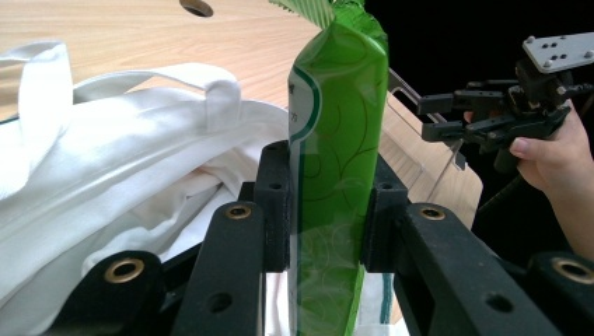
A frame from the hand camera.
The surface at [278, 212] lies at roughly 8.3 cm from the camera.
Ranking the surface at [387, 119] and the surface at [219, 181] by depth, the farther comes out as the surface at [387, 119].
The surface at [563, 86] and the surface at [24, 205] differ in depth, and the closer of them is the surface at [24, 205].
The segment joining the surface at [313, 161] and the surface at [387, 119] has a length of 46.5 cm.
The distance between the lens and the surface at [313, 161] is 8.1 cm.
